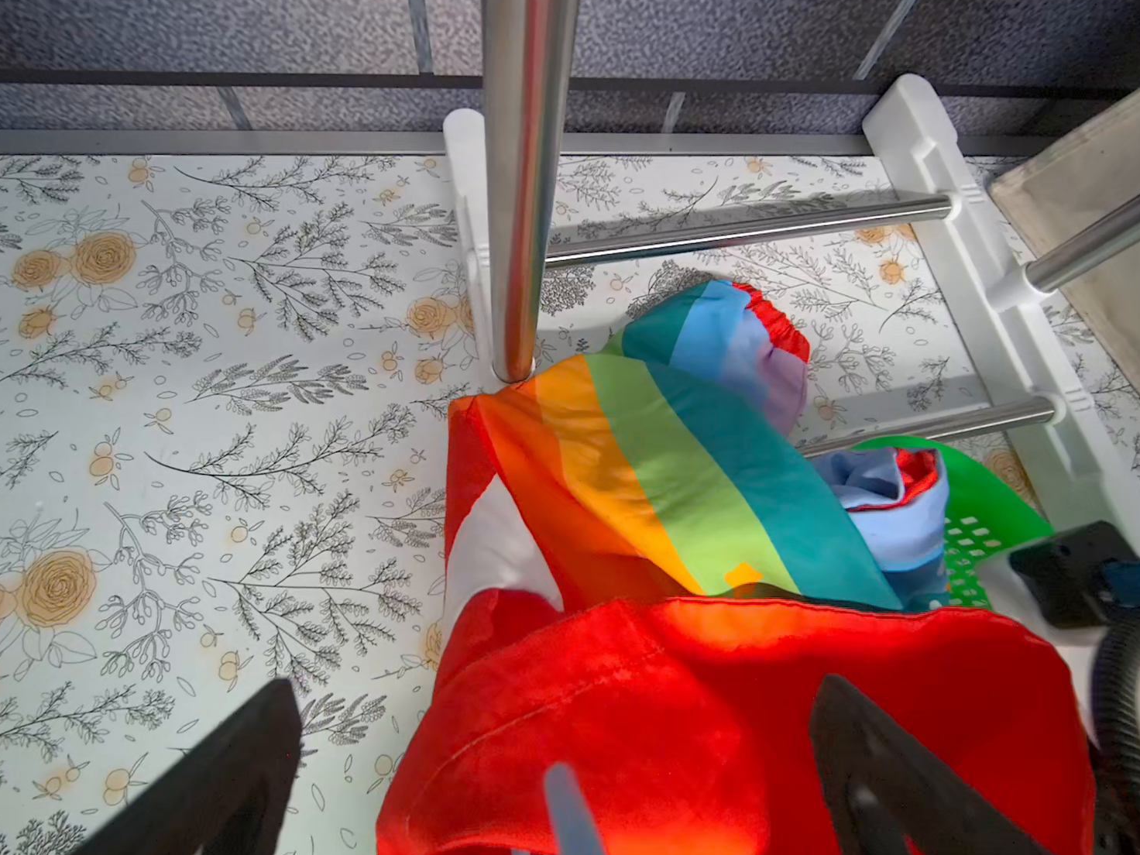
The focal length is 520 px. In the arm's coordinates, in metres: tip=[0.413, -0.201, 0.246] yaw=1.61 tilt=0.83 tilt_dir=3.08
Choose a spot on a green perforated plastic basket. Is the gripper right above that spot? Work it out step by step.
Green perforated plastic basket: pixel (993, 520)
Spot straight below the gripper: (522, 660)
Error right in the image ≈ 0.243 m
Error up in the image ≈ 0.056 m
Image right, in the arm's axes = (cos(yaw), sin(yaw)) = (cos(1.61), sin(1.61)) = (-0.039, 0.999)
Image up, in the arm's axes = (-sin(yaw), cos(yaw)) = (-0.999, -0.039)
Move = error right · image right + error up · image up = 0.243 · (-0.039, 0.999) + 0.056 · (-0.999, -0.039) = (-0.065, 0.241) m
Target = tip + move = (0.413, -0.201) + (-0.065, 0.241) = (0.348, 0.040) m
Length of the move = √((-0.065)² + 0.241²) = 0.250 m
Lined up (within 0.02 m)? 0.250 ≥ 0.02, so no
